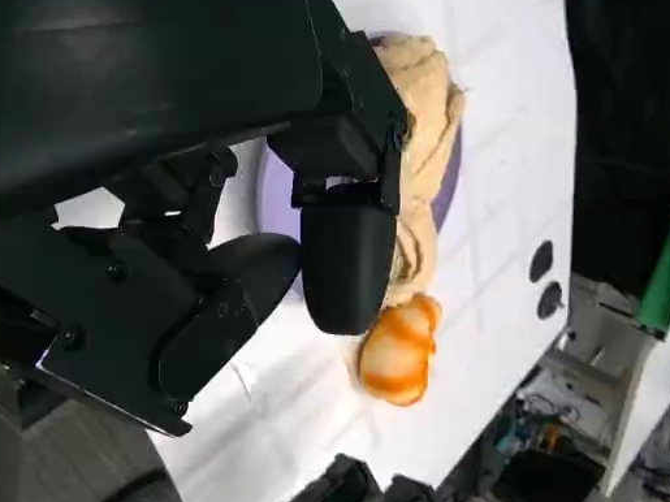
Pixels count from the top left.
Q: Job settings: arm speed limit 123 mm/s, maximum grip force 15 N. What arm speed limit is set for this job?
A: The arm speed limit is 123 mm/s.
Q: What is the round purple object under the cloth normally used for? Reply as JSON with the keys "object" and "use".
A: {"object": "plate", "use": "holding or serving food"}
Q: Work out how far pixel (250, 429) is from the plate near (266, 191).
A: Approximately 195 millimetres.
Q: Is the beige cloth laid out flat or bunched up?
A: Bunched up
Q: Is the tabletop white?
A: Yes, it is white.
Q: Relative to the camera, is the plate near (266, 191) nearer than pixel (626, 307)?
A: Yep.
